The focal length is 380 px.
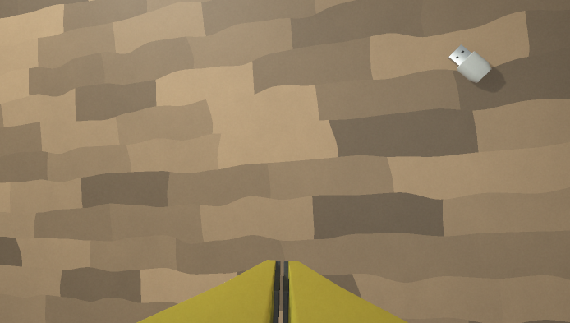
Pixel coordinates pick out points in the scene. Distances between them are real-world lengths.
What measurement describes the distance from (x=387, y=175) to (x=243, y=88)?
0.539 ft

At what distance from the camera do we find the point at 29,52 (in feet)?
1.56

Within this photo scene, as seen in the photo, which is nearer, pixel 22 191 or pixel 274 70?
pixel 274 70

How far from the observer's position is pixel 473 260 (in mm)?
317

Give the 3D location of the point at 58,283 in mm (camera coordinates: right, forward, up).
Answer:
(-274, 462, -148)

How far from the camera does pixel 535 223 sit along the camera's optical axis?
30.2 cm

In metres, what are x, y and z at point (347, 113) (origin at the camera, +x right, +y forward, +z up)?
(0.057, 0.349, 0.045)

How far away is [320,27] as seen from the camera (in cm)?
35.6

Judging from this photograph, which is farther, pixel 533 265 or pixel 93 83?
pixel 93 83

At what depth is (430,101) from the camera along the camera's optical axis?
1.068ft

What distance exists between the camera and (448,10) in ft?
1.05

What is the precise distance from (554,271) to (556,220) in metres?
0.04

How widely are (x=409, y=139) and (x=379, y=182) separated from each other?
46 mm

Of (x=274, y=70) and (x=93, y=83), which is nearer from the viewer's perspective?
(x=274, y=70)

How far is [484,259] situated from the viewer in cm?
31.4

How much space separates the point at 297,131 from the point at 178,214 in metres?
0.16

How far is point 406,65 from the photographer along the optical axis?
0.33 meters
